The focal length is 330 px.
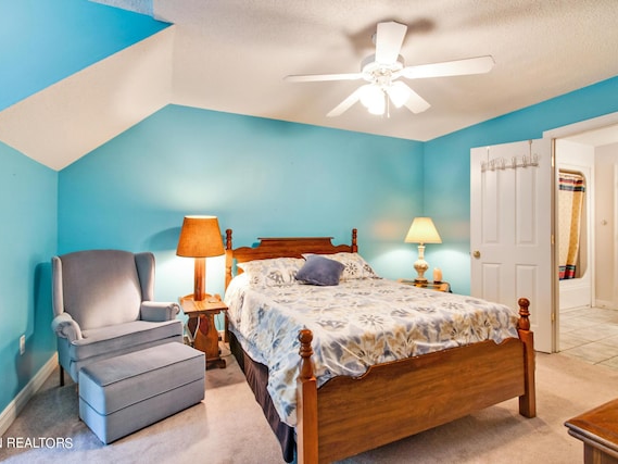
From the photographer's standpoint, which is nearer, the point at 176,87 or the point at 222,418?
the point at 222,418

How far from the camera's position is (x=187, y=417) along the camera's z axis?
2.16 m

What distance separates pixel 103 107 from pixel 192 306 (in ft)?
5.67

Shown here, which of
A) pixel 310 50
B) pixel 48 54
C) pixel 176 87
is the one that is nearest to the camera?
pixel 48 54

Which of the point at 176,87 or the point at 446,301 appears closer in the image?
the point at 446,301

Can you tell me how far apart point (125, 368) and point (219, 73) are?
90.9 inches

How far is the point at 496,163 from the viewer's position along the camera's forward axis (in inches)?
137

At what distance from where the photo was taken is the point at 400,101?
7.68 feet

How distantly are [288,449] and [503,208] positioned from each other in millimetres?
3171

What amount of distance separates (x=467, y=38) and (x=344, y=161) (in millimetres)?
2192

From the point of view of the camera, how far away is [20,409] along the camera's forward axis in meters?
2.23

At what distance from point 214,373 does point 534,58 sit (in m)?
3.64

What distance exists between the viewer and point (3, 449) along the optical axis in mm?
1864

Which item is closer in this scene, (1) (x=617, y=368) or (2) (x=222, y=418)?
(2) (x=222, y=418)

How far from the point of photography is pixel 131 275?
297cm

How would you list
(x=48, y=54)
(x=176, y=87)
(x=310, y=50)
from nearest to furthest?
(x=48, y=54)
(x=310, y=50)
(x=176, y=87)

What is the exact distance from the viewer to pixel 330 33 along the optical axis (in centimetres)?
214

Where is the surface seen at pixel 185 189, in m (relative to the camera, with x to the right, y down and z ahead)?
(-1.29, -0.44, 3.47)

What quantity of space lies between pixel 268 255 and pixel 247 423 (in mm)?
1875

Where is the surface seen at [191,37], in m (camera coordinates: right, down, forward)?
(-0.79, -1.32, 2.26)

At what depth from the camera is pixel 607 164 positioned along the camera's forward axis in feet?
16.1

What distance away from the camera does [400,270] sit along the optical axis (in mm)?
4573

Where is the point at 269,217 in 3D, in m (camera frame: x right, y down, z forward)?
(-0.45, -0.16, 3.83)
